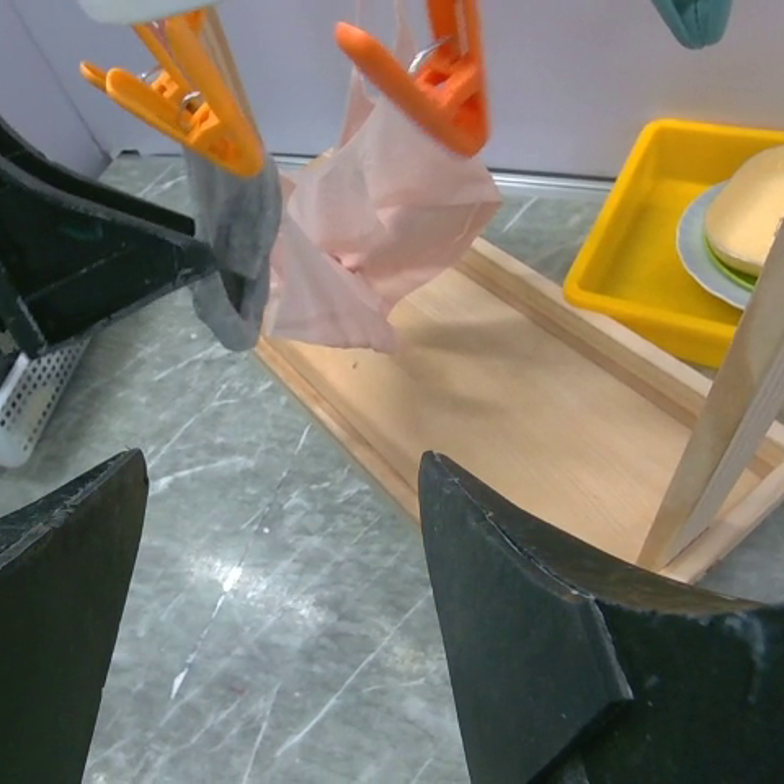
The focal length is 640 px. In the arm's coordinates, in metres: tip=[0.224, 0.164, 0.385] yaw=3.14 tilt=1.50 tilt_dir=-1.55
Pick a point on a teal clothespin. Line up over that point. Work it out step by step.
Teal clothespin: at (698, 23)
Where the gripper would land: (450, 720)
Offset right in the image ~ 0.116 m
Offset up in the image ~ 0.095 m
Image right, in the arm's axes = (cos(yaw), sin(yaw)) = (cos(3.14), sin(3.14)) = (-1.000, 0.002)
Image up, in the arm's axes = (-sin(yaw), cos(yaw)) = (-0.002, -1.000)
Move = offset right * image right + offset up * image up = 0.116 * (-1.000, 0.002) + 0.095 * (-0.002, -1.000) = (-0.116, -0.095) m
Goal = tip + move = (0.224, 0.164) + (-0.116, -0.095) = (0.108, 0.069) m
Length of the move = sqrt((-0.116)**2 + (-0.095)**2) = 0.150 m
Already lined up (within 0.02 m)? 0.150 >= 0.02, so no
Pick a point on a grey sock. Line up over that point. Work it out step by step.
Grey sock: at (236, 208)
Where the gripper would land: (450, 720)
Offset right in the image ~ -0.034 m
Offset up in the image ~ 0.146 m
Image right, in the arm's axes = (cos(yaw), sin(yaw)) = (cos(3.14), sin(3.14)) = (-1.000, 0.002)
Image up, in the arm's axes = (-sin(yaw), cos(yaw)) = (-0.002, -1.000)
Move = offset right * image right + offset up * image up = -0.034 * (-1.000, 0.002) + 0.146 * (-0.002, -1.000) = (0.034, -0.146) m
Goal = tip + move = (0.224, 0.164) + (0.034, -0.146) = (0.258, 0.018) m
Length of the move = sqrt(0.034**2 + (-0.146)**2) = 0.150 m
Already lined up (within 0.02 m)? 0.150 >= 0.02, so no
